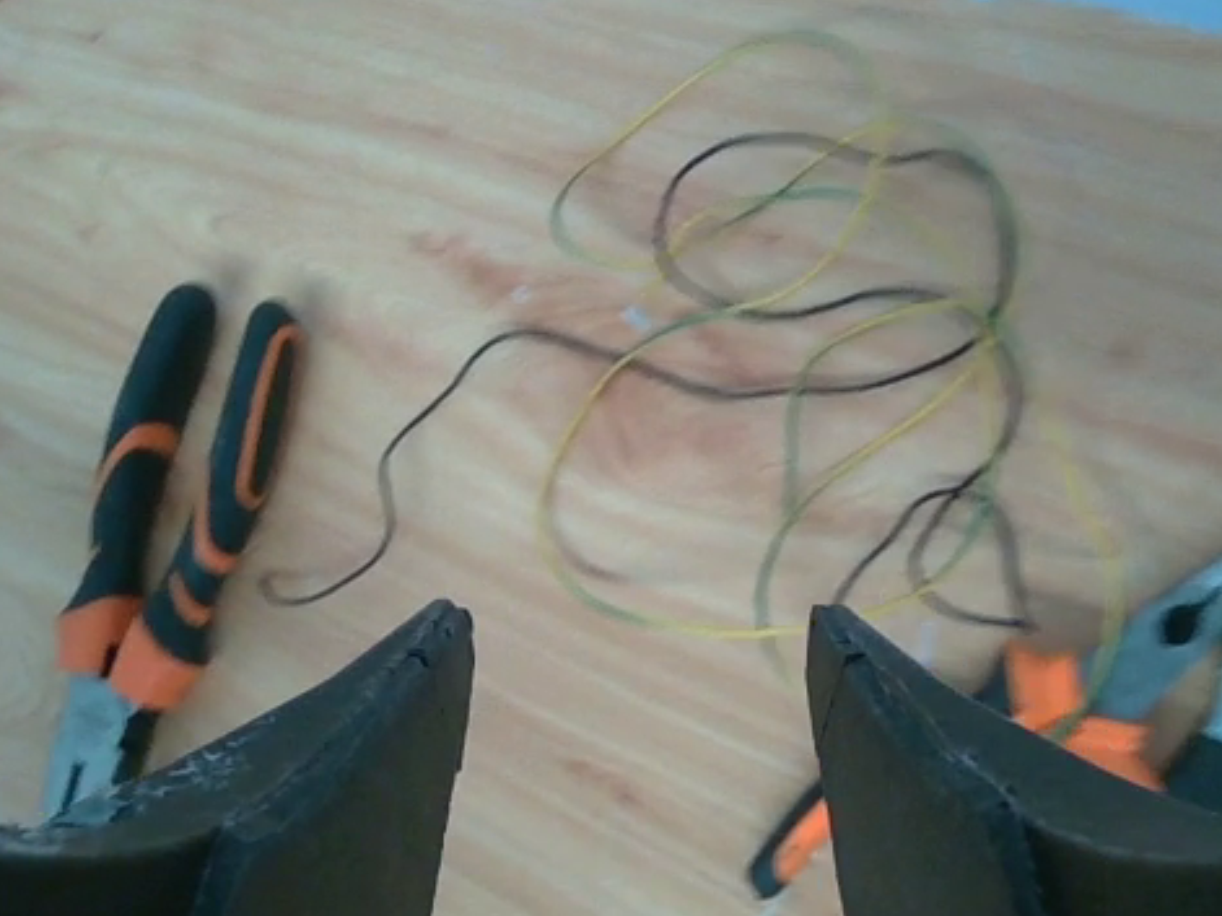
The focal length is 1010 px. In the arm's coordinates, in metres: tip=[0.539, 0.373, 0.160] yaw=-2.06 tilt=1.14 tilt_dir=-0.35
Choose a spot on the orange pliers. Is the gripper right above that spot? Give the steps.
Orange pliers: pixel (1033, 683)
Spot straight below the gripper: (767, 686)
Error right in the picture ≈ 0.067 m
Error up in the picture ≈ -0.002 m
Picture right, in the arm's axes = (cos(yaw), sin(yaw)) = (cos(-2.06), sin(-2.06)) = (-0.470, -0.883)
Picture up, in the arm's axes = (-sin(yaw), cos(yaw)) = (0.883, -0.470)
Move = error right × picture right + error up × picture up = 0.067 × (-0.470, -0.883) + (-0.002) × (0.883, -0.470) = (-0.033, -0.058) m
Target = tip + move = (0.539, 0.373) + (-0.033, -0.058) = (0.506, 0.315) m
Distance to move = √((-0.033)² + (-0.058)²) = 0.067 m
Lined up (within 0.02 m)? 0.067 ≥ 0.02, so no
